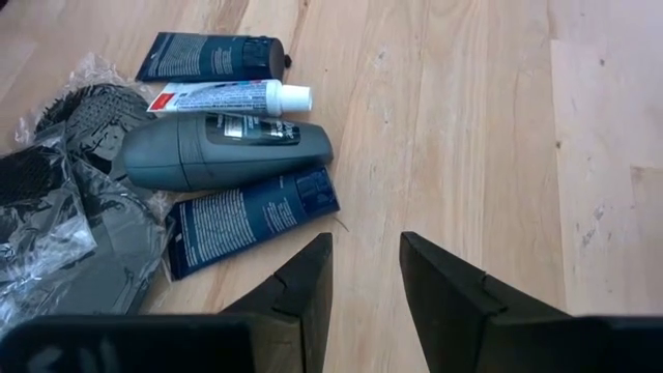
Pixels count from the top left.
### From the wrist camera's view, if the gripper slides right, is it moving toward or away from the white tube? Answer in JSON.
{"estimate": "away from"}

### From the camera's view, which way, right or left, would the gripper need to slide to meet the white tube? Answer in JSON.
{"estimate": "left"}

